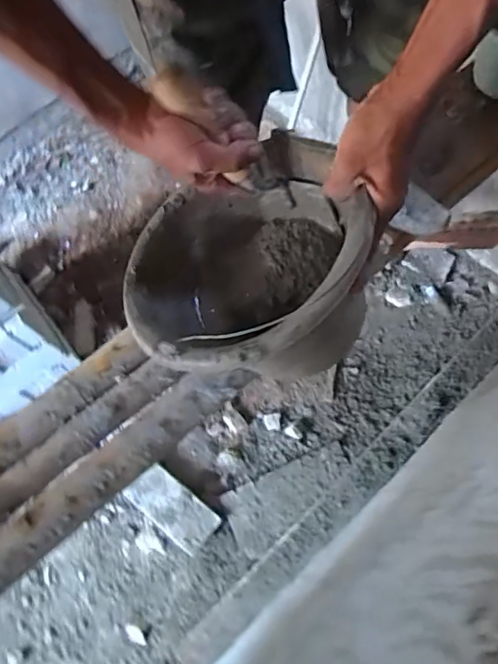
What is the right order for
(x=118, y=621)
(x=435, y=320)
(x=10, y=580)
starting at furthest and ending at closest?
(x=435, y=320)
(x=118, y=621)
(x=10, y=580)

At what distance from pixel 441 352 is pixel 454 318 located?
0.778ft

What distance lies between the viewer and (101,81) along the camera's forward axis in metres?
0.418

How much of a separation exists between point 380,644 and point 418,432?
6.056 feet

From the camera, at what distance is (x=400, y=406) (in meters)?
2.513

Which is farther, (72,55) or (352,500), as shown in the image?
(352,500)

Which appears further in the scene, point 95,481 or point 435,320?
point 435,320

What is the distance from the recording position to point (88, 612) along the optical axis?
229.3 centimetres

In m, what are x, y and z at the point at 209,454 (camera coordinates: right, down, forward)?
(-0.194, 0.612, 2.488)

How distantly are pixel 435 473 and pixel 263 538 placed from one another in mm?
832

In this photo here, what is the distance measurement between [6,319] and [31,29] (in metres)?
1.914

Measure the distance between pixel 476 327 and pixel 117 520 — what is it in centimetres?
210.7

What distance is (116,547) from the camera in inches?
94.03

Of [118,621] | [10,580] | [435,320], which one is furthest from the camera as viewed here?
[435,320]

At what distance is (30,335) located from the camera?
222.1 cm

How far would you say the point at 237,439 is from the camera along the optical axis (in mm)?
2521

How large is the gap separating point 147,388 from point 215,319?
1.460 ft

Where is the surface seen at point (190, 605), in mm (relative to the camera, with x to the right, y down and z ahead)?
(-256, 1217, 2218)

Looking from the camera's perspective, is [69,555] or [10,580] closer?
[10,580]

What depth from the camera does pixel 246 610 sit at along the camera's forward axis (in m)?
2.142

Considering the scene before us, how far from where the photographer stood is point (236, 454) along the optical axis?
248.7 centimetres

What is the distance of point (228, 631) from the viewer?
211.2 cm

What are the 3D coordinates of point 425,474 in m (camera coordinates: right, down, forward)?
(0.787, 0.635, 2.194)
